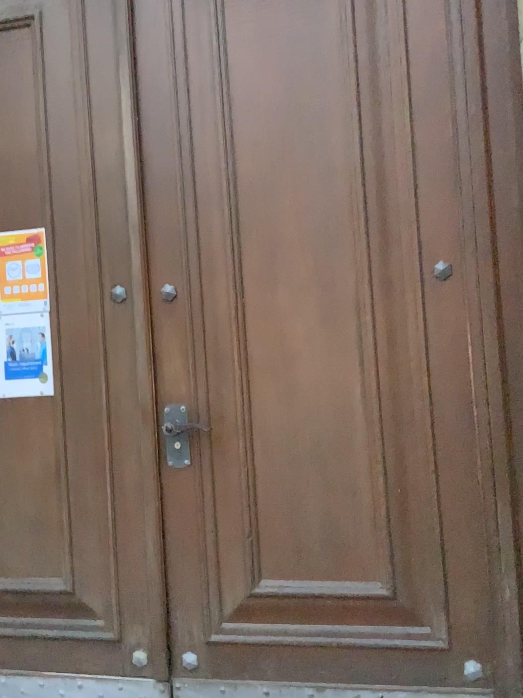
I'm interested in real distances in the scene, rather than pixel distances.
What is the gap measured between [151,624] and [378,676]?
0.79m

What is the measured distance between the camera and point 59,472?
2887 millimetres

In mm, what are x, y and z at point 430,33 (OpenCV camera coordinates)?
(547, -1018, 2483)

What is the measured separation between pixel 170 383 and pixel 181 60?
1.13 m

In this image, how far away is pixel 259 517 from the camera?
2.72m

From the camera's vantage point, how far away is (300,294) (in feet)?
8.67

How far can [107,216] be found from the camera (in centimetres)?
279

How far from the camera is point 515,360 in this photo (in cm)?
246

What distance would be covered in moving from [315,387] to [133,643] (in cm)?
112

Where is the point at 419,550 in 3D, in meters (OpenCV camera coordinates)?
(0.51, 0.65, 2.59)

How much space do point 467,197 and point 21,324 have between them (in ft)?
5.39

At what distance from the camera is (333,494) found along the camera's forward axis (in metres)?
2.65

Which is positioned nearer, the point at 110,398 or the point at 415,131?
the point at 415,131

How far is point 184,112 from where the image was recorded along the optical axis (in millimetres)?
2711

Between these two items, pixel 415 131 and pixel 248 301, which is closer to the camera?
pixel 415 131

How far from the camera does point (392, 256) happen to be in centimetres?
256

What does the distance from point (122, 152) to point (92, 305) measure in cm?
55

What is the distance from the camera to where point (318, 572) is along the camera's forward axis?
268 centimetres

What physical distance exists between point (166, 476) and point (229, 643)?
60cm

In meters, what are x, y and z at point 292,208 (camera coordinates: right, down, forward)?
(0.11, -0.47, 2.64)
